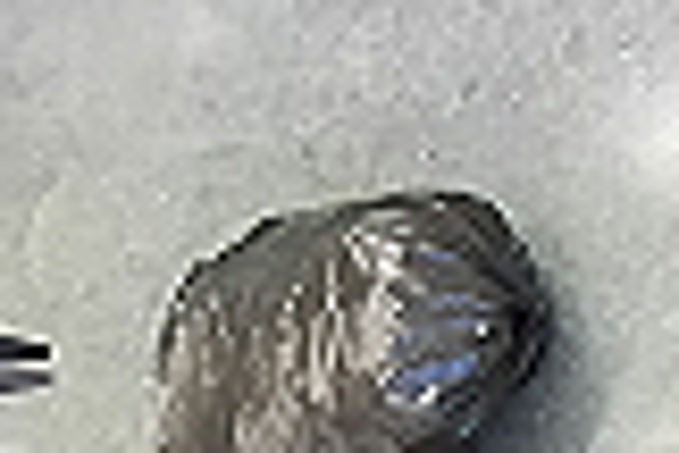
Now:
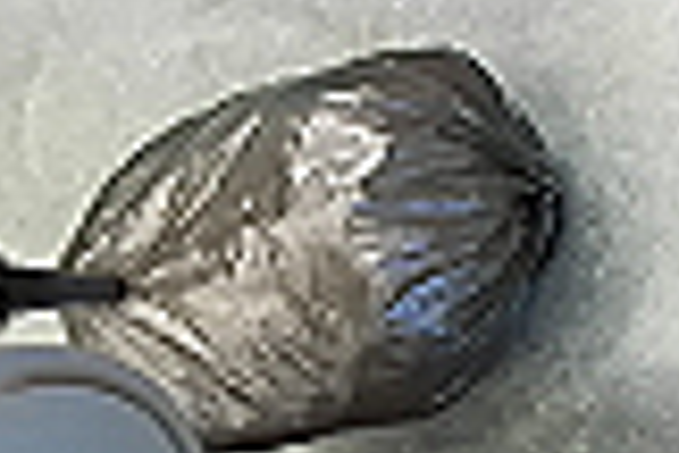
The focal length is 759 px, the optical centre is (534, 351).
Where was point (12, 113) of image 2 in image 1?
[20, 222]
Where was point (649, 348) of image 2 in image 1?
out of view
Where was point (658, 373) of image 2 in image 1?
out of view
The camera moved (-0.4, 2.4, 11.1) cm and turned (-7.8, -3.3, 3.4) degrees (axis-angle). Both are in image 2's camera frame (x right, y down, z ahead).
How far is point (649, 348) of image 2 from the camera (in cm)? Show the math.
In image 1: out of view, so can't triangulate
Depth by eye ≈ 55.4 cm
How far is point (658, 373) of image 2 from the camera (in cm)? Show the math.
In image 1: out of view, so can't triangulate
Depth by eye ≈ 55.0 cm
